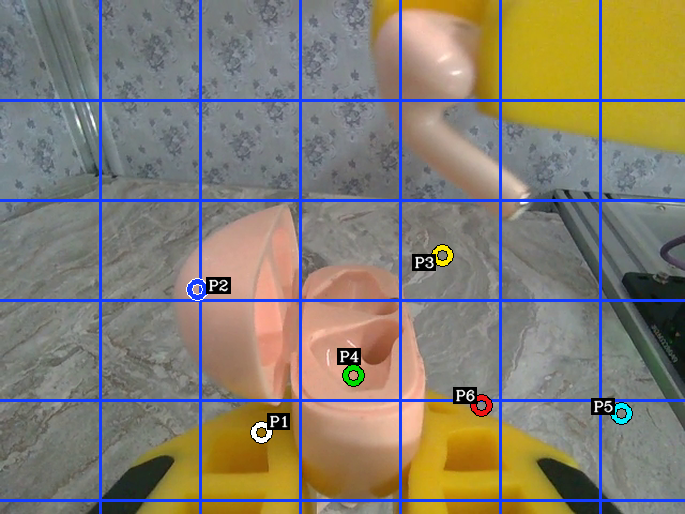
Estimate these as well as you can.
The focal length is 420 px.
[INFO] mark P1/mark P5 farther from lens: Mark P5.
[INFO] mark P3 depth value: 48cm.
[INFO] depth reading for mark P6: 32cm.
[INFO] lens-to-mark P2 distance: 6cm.
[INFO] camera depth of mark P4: 7cm.
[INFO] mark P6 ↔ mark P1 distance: 29cm.
